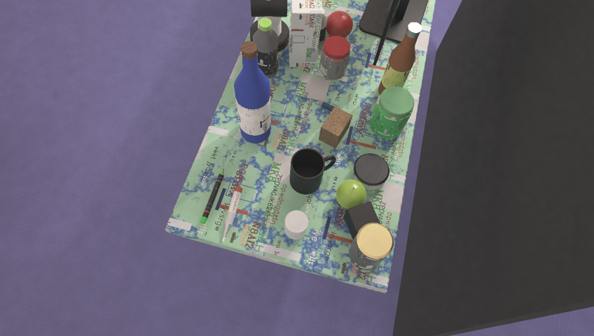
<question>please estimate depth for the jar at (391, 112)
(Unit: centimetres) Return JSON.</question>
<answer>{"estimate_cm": 96}</answer>
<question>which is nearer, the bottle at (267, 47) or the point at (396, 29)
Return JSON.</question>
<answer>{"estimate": "bottle at (267, 47)"}</answer>
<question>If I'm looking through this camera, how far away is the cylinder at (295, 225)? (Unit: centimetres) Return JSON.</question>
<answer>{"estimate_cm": 89}</answer>
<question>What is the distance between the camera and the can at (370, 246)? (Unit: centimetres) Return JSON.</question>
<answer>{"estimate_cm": 82}</answer>
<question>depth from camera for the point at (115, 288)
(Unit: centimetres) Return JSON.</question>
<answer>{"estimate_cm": 163}</answer>
